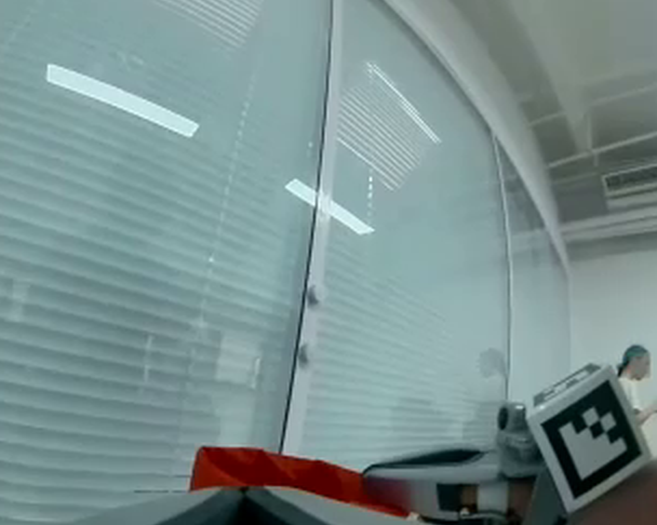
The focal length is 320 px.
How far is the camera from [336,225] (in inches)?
24.11

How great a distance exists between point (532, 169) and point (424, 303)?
2158 mm

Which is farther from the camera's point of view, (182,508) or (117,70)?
(117,70)

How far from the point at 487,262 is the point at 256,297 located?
3.271ft

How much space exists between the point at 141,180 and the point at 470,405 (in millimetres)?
1017

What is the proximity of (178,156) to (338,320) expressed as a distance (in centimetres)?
36.5

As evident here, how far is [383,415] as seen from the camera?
0.61 metres

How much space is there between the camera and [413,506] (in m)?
0.19

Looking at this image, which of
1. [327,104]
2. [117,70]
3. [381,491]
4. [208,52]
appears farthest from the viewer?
[327,104]

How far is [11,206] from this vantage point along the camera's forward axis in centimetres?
25.7

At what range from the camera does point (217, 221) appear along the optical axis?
443 millimetres

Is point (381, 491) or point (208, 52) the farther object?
point (208, 52)

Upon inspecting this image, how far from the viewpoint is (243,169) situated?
0.50 metres

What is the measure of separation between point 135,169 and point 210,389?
307mm

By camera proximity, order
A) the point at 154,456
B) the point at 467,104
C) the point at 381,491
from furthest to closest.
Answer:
1. the point at 467,104
2. the point at 154,456
3. the point at 381,491

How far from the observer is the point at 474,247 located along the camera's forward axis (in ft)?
3.65

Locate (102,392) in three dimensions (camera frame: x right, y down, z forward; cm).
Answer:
(-24.7, 13.8, 28.2)

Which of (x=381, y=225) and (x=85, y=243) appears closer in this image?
(x=85, y=243)

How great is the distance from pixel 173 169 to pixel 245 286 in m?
0.19

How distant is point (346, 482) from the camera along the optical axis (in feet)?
0.92

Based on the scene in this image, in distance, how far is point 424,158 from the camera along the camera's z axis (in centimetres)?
96.2

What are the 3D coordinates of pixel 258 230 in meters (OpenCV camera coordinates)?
(-0.104, -0.051, 0.491)

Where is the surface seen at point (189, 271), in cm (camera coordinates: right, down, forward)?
(-17.8, 0.7, 39.7)
